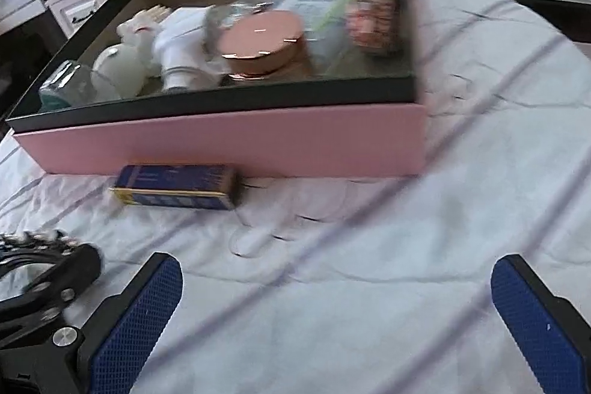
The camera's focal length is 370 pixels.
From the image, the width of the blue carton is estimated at 0.023 m.
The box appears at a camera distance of 0.174 m.
